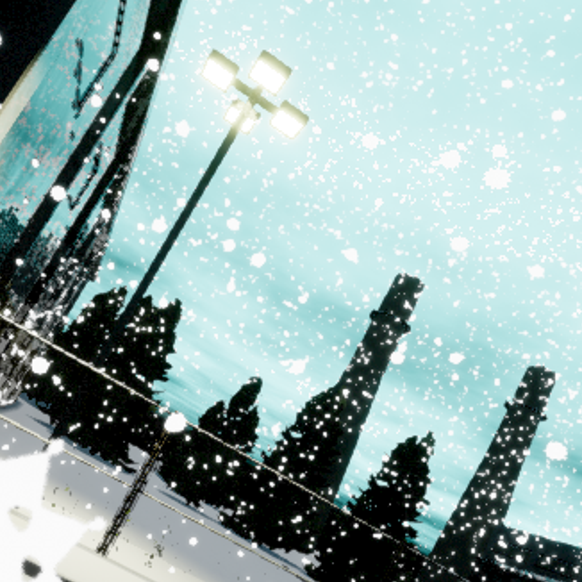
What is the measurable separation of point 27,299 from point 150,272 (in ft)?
65.4

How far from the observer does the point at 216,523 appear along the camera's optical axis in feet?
129

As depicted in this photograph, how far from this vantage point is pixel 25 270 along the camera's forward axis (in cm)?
2375

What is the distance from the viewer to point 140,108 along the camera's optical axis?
25780 mm

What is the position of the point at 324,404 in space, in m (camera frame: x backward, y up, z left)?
(-44.58, -8.97, -2.33)

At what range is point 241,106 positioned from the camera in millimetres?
13480

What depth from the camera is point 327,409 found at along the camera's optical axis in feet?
146

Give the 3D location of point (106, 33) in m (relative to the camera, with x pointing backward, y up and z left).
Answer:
(-17.10, 7.36, 5.47)

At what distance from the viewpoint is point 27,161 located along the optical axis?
1545 cm

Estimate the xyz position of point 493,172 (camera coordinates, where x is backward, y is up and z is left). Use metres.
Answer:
(-3.44, 0.61, -1.05)

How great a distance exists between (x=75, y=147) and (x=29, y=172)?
15.3ft

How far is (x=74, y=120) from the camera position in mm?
18193

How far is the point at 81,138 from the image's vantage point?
2060cm

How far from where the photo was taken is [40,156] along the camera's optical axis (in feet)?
53.9
